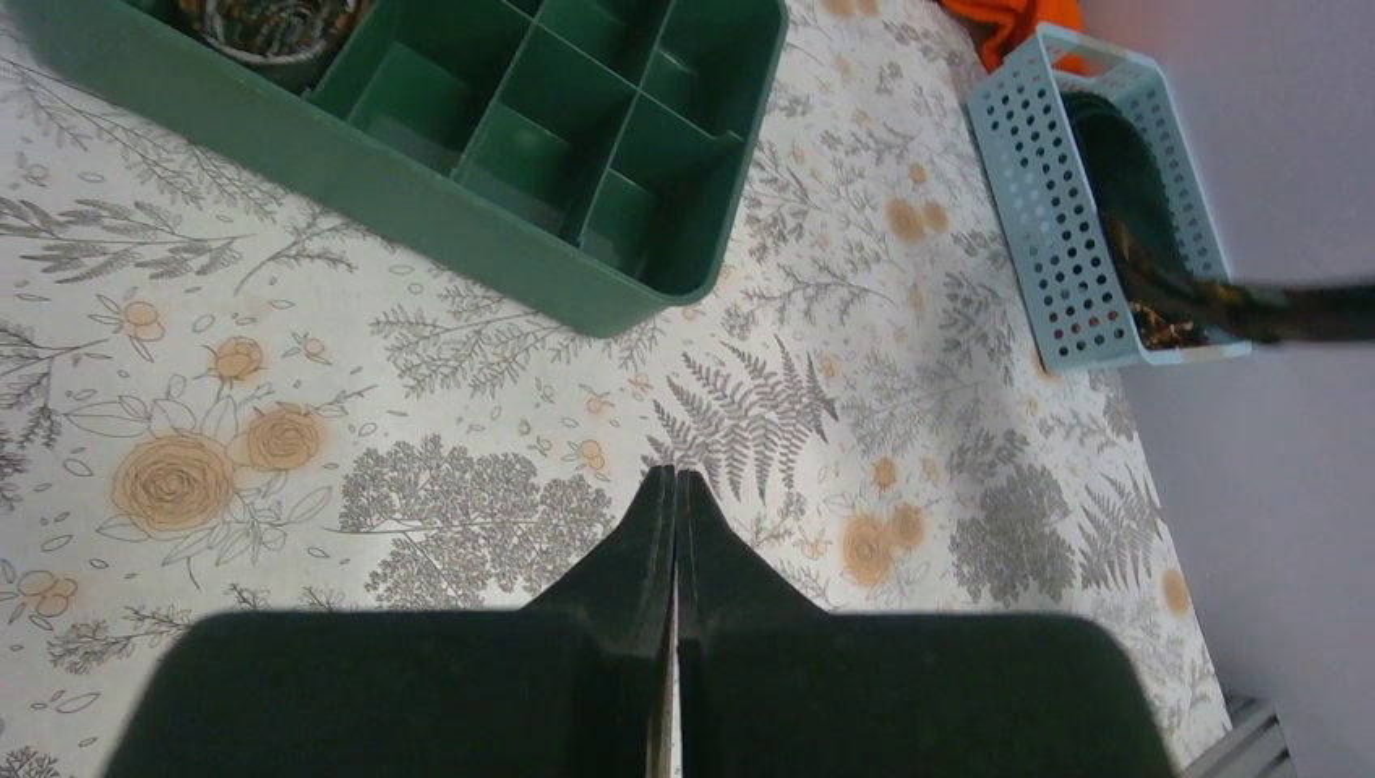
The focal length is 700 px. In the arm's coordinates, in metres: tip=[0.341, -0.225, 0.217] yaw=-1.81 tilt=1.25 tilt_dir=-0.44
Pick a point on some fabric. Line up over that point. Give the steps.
Fabric: pixel (321, 436)
Where the gripper would land: (455, 562)
Gap right in the picture ≈ -0.063 m
Gap up in the picture ≈ 0.051 m
Picture right, in the arm's axes = (cos(yaw), sin(yaw)) = (cos(-1.81), sin(-1.81)) = (-0.237, -0.972)
Picture up, in the arm's axes = (-sin(yaw), cos(yaw)) = (0.972, -0.237)
Move = gap right × picture right + gap up × picture up = -0.063 × (-0.237, -0.972) + 0.051 × (0.972, -0.237) = (0.065, 0.049) m
Target = tip + move = (0.341, -0.225) + (0.065, 0.049) = (0.406, -0.176) m
Length of the move = √(0.065² + 0.049²) = 0.081 m
Already lined up (within 0.02 m)? 0.081 ≥ 0.02, so no
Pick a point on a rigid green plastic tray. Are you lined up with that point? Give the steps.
Rigid green plastic tray: pixel (522, 130)
Where the gripper would land: (455, 562)
Gap right in the picture ≈ 0.009 m
Gap up in the picture ≈ 0.234 m
Picture right, in the arm's axes = (cos(yaw), sin(yaw)) = (cos(-1.81), sin(-1.81)) = (-0.237, -0.972)
Picture up, in the arm's axes = (-sin(yaw), cos(yaw)) = (0.972, -0.237)
Move = gap right × picture right + gap up × picture up = 0.009 × (-0.237, -0.972) + 0.234 × (0.972, -0.237) = (0.225, -0.064) m
Target = tip + move = (0.341, -0.225) + (0.225, -0.064) = (0.566, -0.289) m
Length of the move = √(0.225² + (-0.064)²) = 0.234 m
Lined up (within 0.02 m)? 0.234 ≥ 0.02, so no
